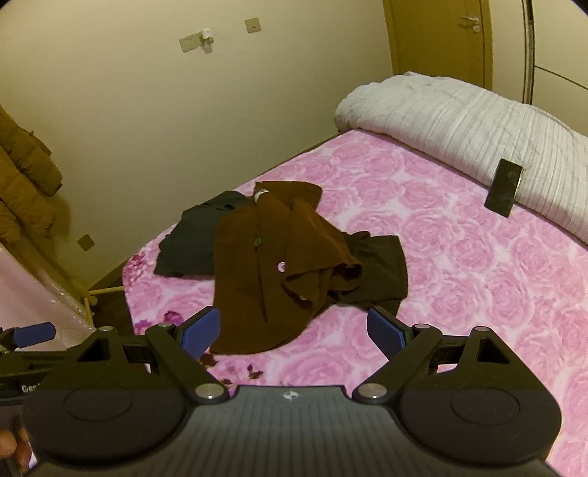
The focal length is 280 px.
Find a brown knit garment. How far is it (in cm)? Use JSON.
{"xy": [266, 305], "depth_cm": 45.2}
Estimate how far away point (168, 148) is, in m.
1.318
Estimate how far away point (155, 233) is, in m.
1.529
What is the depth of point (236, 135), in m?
1.511
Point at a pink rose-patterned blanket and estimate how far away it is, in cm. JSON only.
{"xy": [515, 275], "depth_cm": 44.0}
